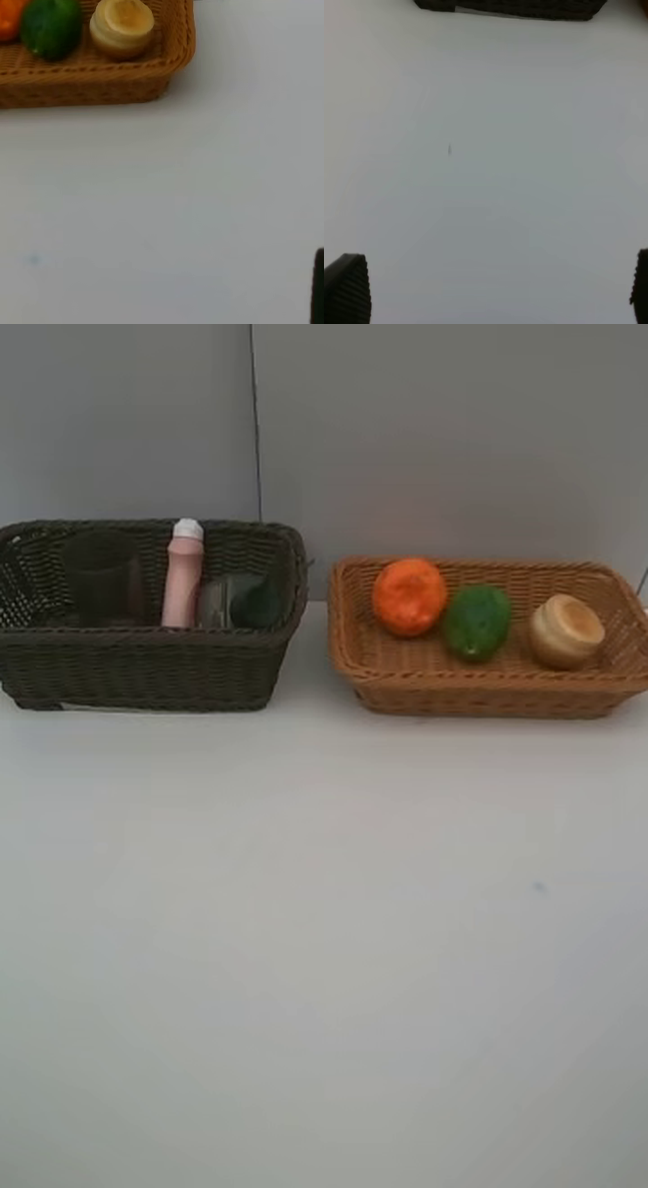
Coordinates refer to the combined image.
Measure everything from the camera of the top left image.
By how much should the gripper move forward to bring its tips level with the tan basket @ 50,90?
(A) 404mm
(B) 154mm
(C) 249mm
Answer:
A
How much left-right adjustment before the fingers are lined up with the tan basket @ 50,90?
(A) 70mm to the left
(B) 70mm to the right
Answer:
A
